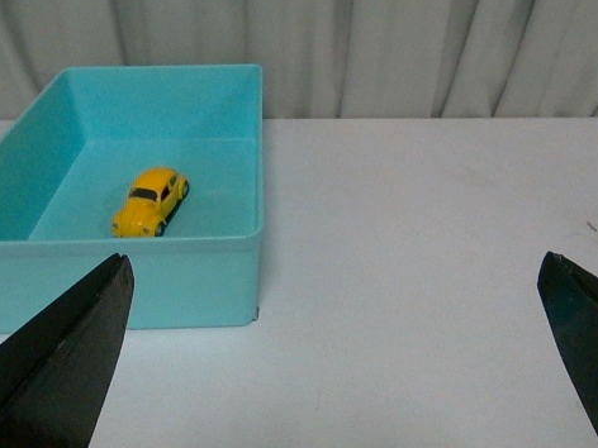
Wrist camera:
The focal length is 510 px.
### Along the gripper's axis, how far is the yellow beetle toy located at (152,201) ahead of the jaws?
30.0 centimetres.

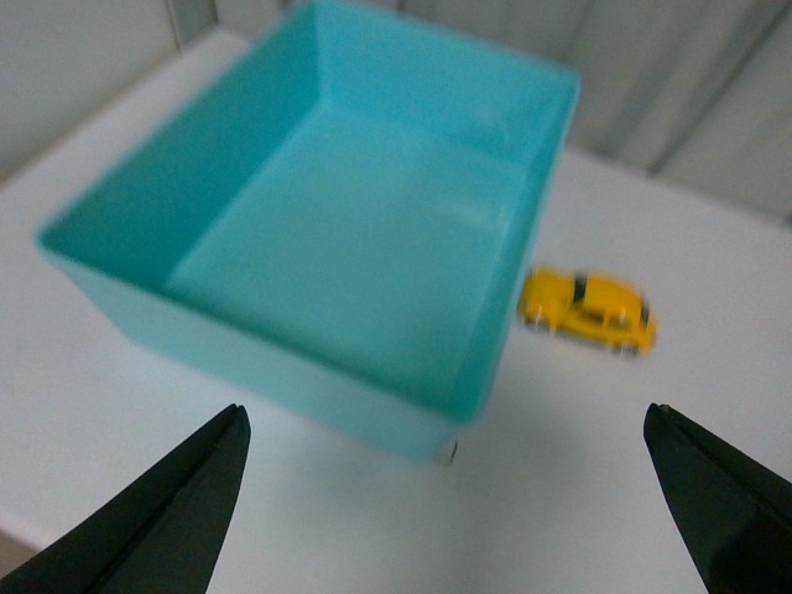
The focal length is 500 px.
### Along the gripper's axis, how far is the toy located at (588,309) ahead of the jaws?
22.7 centimetres.

